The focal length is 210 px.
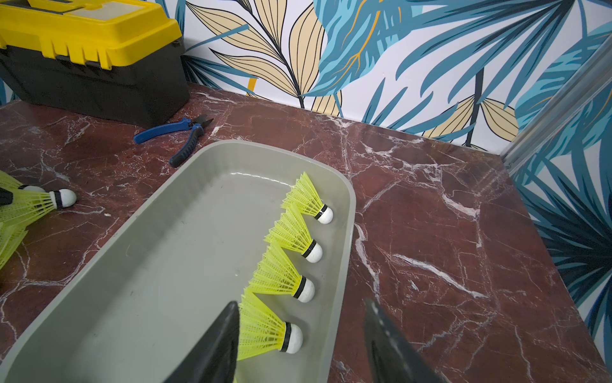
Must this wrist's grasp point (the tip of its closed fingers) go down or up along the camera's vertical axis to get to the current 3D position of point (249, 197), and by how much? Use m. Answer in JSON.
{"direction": "up", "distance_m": 0.038}

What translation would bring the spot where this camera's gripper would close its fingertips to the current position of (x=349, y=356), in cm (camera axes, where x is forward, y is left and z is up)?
(14.6, -5.4, -12.5)

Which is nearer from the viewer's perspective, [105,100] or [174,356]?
[174,356]

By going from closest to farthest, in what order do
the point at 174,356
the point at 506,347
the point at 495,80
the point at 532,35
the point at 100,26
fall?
the point at 174,356 < the point at 506,347 < the point at 100,26 < the point at 532,35 < the point at 495,80

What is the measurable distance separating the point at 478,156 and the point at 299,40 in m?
0.48

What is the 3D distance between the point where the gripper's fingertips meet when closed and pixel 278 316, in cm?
18.8

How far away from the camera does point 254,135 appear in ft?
1.57

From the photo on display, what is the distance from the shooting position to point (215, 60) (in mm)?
577

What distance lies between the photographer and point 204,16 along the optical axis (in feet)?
1.68

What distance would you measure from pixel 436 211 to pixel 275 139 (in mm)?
342

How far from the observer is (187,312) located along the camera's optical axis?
255mm

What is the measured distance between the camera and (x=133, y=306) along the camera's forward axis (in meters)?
0.25

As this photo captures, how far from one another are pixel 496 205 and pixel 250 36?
62.4 cm

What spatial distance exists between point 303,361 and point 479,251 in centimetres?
31.5

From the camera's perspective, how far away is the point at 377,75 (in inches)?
19.73

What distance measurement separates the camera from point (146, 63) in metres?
0.39

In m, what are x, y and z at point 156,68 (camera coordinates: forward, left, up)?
(0.412, 0.278, 0.215)

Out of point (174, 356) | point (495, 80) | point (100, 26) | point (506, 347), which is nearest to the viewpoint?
point (174, 356)

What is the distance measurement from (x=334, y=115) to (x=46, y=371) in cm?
61.5

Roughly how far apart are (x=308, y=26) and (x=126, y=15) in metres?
0.34

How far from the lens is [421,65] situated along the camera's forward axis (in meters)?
0.47

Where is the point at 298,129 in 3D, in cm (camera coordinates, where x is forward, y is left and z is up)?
(50.8, 0.5, 13.2)

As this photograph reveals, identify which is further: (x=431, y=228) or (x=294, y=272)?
(x=431, y=228)

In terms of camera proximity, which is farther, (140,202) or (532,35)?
(532,35)

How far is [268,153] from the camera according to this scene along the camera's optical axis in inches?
14.25

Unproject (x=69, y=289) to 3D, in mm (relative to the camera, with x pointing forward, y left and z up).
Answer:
(207, 224, -90)

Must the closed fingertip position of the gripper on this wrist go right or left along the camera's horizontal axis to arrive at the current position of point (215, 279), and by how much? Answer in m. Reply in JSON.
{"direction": "left", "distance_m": 0.111}
